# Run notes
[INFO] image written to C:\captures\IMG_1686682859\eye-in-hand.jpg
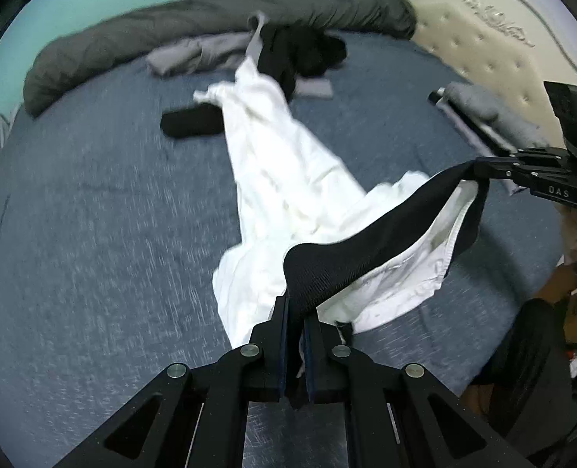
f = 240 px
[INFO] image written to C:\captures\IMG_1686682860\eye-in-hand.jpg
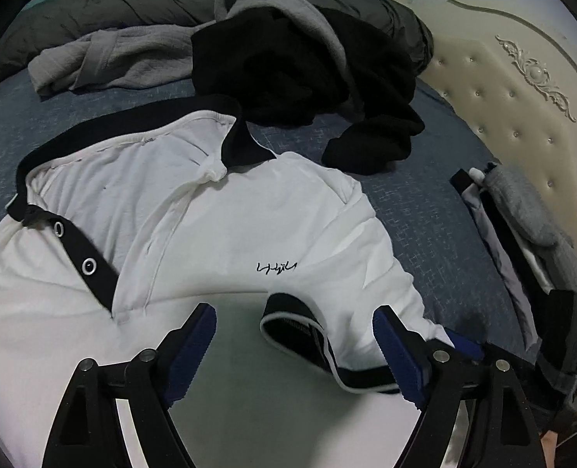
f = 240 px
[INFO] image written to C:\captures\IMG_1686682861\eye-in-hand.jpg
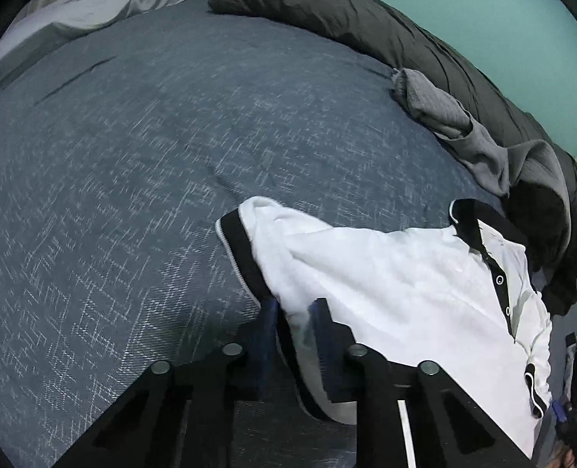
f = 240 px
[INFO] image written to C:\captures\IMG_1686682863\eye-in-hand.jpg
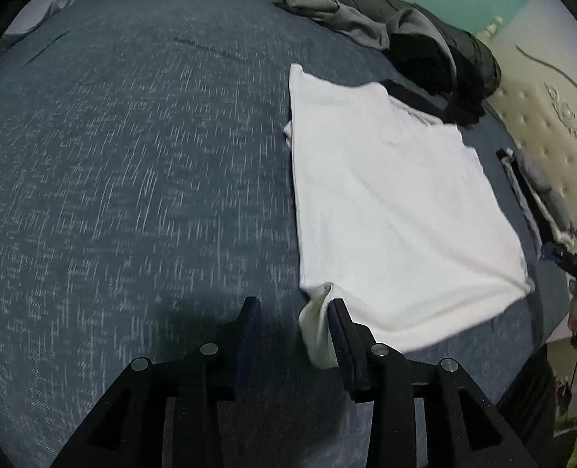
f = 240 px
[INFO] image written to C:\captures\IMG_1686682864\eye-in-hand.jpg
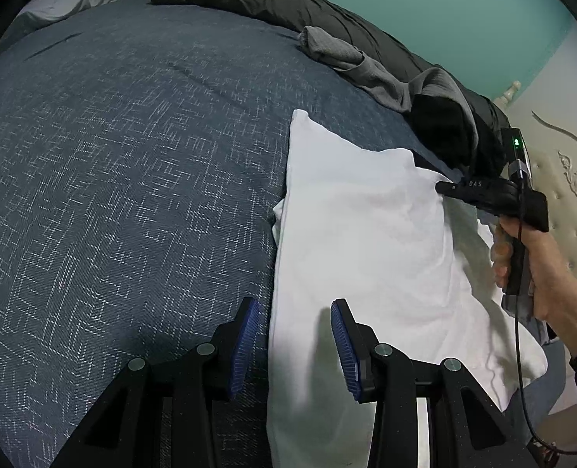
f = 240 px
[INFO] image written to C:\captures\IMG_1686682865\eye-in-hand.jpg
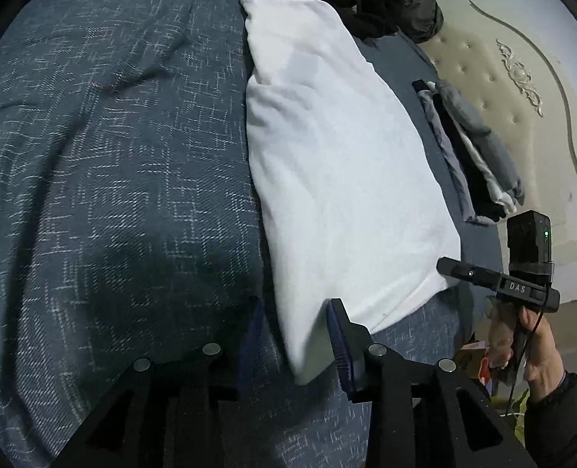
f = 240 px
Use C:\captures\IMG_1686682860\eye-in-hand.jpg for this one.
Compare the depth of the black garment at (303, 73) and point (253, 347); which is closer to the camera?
Point (253, 347)
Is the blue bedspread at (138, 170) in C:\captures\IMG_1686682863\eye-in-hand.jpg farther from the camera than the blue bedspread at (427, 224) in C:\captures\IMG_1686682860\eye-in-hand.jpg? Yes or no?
No
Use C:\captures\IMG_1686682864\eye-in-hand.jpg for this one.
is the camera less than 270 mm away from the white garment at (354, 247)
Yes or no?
Yes
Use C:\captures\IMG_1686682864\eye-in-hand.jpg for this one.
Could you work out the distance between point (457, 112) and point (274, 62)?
417 mm
